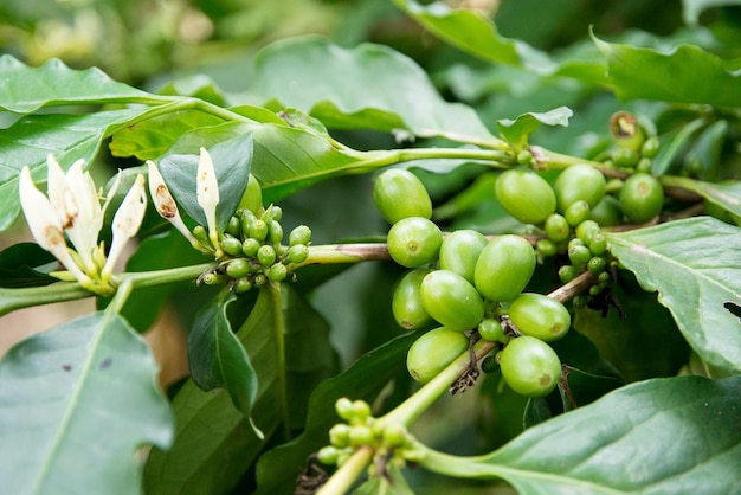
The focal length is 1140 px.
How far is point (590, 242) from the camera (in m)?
0.28
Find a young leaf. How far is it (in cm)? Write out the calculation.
Position in the image: (355, 94)
Endpoints: (256, 60), (495, 139)
Size in pixels = sqrt((495 - 256)^2 + (139 - 60)^2) = 252 px
Actual size: about 7.9 cm
Distance from the camera = focal length * actual size / size in pixels = 1140 * 7.9 / 252 = 35.7 cm
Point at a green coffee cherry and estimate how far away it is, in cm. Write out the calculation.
Position in the image: (504, 268)
Endpoints: (485, 297), (522, 238)
Size in pixels = sqrt((522 - 485)^2 + (297 - 238)^2) = 70 px
Actual size: about 1.5 cm
Distance from the camera = focal length * actual size / size in pixels = 1140 * 1.5 / 70 = 24.4 cm
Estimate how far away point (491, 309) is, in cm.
25.8
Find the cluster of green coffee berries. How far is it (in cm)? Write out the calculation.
Position in the image: (466, 293)
Endpoints: (374, 184), (554, 385)
Size in pixels = sqrt((554 - 374)^2 + (385 - 184)^2) = 270 px
Actual size: about 5.9 cm
Distance from the camera = focal length * actual size / size in pixels = 1140 * 5.9 / 270 = 24.9 cm
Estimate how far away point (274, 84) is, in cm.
37.4
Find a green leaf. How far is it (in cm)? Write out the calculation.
Position in the image: (624, 443)
Endpoints: (425, 467), (740, 422)
Size in pixels = sqrt((740 - 425)^2 + (467 - 422)^2) = 318 px
Actual size: about 6.5 cm
Distance from the camera = focal length * actual size / size in pixels = 1140 * 6.5 / 318 = 23.3 cm
